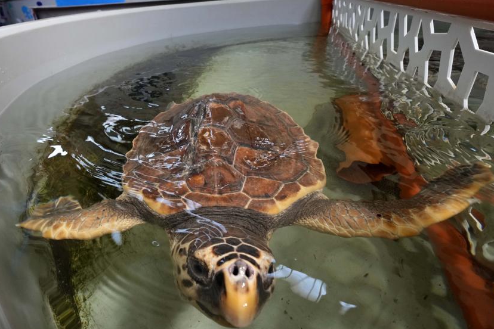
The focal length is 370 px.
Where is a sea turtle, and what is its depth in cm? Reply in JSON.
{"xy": [240, 201], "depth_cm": 54.2}
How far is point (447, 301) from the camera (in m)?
0.467
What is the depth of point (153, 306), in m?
0.479
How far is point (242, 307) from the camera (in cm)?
38.4
